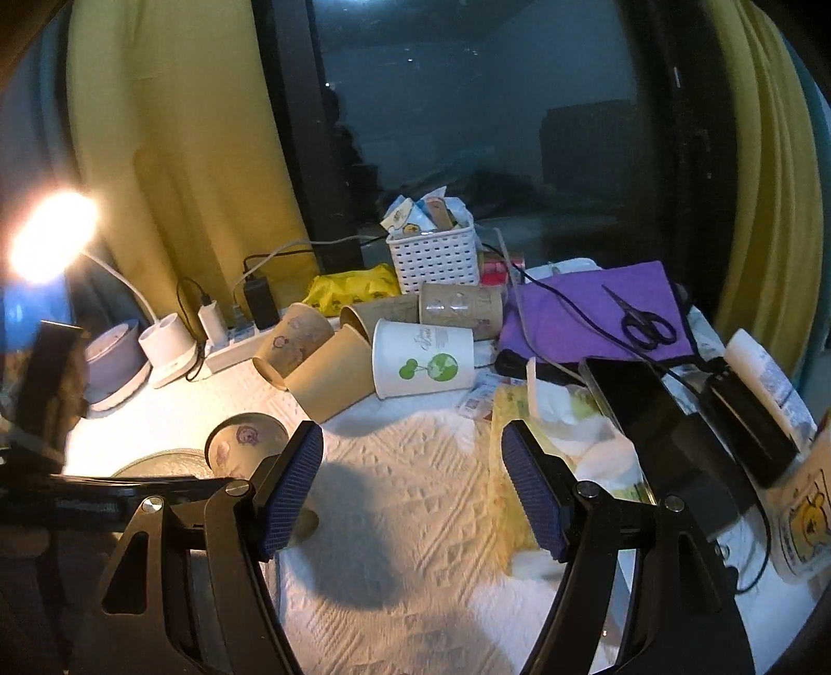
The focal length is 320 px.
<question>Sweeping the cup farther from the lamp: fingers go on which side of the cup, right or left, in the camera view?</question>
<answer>left</answer>
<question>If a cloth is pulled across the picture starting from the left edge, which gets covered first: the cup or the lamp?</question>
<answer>the lamp</answer>
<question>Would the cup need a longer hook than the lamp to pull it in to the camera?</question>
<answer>no</answer>
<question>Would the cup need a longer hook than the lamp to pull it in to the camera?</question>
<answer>no</answer>
